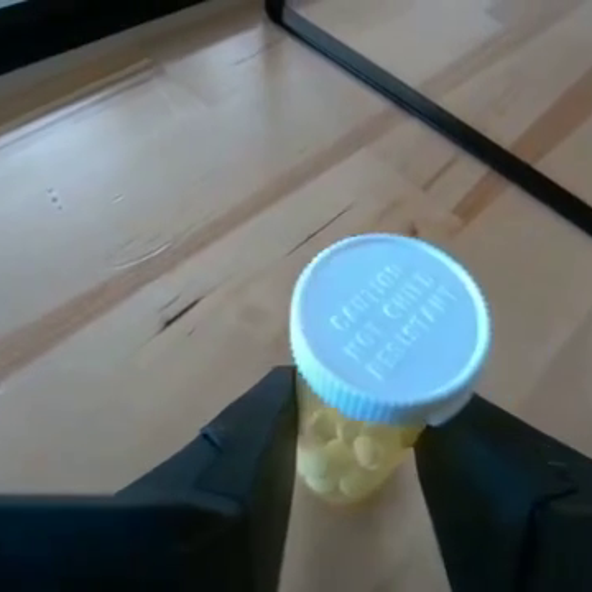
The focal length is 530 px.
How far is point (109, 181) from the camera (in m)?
0.158
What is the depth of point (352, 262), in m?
0.078
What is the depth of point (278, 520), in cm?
7.9
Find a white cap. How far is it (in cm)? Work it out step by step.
Location: (388, 318)
Edges: (290, 319), (489, 339)
Span in pixels = √((489 − 290)² + (339 − 319)²) = 200 px
Physical span ≈ 2.7 cm
Distance = focal length × physical span / span in pixels = 530 × 2.7 / 200 = 7.2 cm
